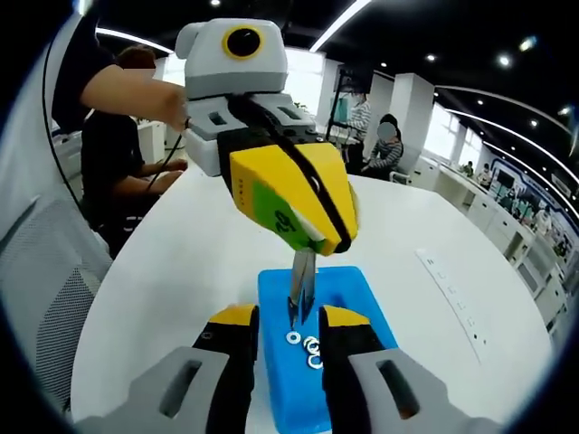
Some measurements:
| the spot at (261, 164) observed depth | 0.2 ft. |
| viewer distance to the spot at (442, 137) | 11.6 ft. |
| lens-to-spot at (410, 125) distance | 10.0 ft. |
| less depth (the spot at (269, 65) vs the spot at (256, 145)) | The spot at (256, 145). |
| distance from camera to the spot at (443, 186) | 7.2 ft. |
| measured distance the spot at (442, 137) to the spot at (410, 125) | 5.4 ft. |
